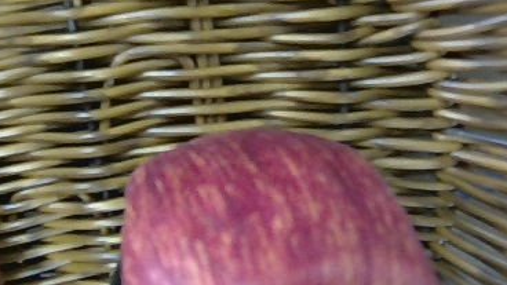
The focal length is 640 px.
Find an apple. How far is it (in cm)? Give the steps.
Location: (278, 274)
Edge pixels: (121, 261), (430, 261)
Span in pixels = 430 - 121 = 309 px
Actual span: about 5.5 cm
Distance from the camera = focal length * actual span / span in pixels = 640 * 5.5 / 309 = 11.4 cm
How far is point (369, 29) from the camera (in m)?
0.190
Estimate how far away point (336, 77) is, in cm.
19.2
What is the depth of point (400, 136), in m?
0.199
